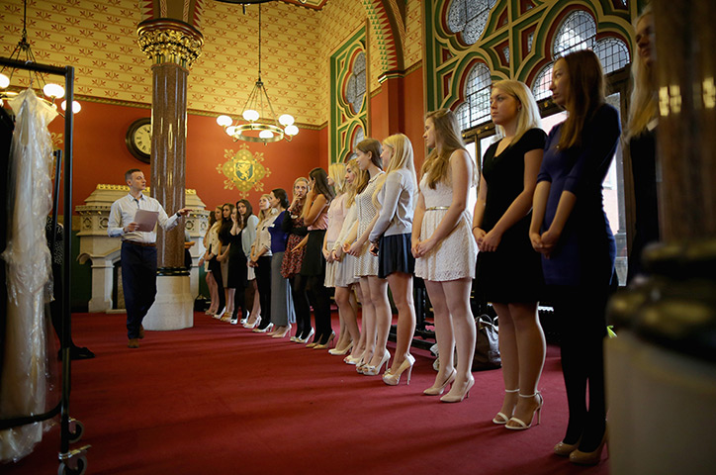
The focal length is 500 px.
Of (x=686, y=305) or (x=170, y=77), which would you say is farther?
(x=170, y=77)

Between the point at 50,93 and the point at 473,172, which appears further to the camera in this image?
the point at 50,93

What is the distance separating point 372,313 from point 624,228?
9.05ft

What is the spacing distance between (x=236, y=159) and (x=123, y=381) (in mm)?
7543

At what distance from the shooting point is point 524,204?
1.89 meters

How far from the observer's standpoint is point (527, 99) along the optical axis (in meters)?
2.01

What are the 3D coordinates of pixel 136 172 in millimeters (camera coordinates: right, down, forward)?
(-1981, -581, 4500)

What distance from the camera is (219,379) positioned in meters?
2.94

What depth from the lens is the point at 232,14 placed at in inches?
402

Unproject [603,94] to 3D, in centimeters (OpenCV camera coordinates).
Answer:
(79, -46, 162)

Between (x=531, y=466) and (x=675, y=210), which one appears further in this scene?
(x=531, y=466)

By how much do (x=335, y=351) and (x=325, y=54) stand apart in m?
8.34

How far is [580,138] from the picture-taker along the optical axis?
1578mm

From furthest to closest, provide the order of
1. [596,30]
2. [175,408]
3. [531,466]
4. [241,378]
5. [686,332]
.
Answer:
[596,30] > [241,378] > [175,408] > [531,466] > [686,332]

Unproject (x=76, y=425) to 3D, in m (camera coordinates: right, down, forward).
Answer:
(-1.01, 0.67, 1.79)

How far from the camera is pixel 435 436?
1846 millimetres

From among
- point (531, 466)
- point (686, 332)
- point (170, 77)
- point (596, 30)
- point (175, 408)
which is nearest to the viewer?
point (686, 332)

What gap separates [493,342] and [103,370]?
2.52 metres

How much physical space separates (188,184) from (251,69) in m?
2.74

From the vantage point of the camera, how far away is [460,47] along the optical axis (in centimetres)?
676

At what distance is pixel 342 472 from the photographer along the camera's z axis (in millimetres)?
1524

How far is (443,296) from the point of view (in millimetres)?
2459

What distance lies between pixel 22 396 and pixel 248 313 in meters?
5.64
